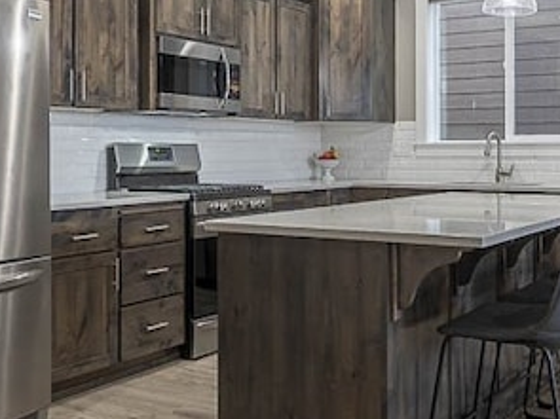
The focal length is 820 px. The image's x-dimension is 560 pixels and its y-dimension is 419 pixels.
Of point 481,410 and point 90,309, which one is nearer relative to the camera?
point 481,410

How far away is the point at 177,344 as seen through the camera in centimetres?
464

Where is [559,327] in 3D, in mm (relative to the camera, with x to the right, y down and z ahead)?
(849, 356, 2518)

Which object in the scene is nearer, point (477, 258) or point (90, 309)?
point (477, 258)

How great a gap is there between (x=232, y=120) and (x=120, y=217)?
6.42ft

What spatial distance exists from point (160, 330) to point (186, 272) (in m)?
0.37

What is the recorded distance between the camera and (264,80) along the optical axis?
19.4 ft

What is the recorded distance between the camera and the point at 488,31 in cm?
636

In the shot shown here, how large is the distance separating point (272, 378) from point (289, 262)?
1.29 feet

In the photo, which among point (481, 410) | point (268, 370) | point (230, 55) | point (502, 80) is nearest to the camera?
point (268, 370)

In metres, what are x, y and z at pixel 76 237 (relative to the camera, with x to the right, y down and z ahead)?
(-0.96, 0.13, 3.93)

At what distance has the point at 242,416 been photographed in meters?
2.82

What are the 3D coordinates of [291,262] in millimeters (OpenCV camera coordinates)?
(38, 170, 2687)

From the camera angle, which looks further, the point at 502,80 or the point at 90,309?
the point at 502,80

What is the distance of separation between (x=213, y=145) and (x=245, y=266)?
3099 mm

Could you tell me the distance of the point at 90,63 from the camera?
4420mm

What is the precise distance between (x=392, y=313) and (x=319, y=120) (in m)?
3.98

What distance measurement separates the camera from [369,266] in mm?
2532

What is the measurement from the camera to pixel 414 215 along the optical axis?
3.02 metres

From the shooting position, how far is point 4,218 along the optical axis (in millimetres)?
3327

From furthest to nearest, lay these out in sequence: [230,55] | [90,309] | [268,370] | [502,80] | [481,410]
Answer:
1. [502,80]
2. [230,55]
3. [90,309]
4. [481,410]
5. [268,370]

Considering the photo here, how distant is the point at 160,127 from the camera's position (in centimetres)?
535

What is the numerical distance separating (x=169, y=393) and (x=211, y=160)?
6.89 feet
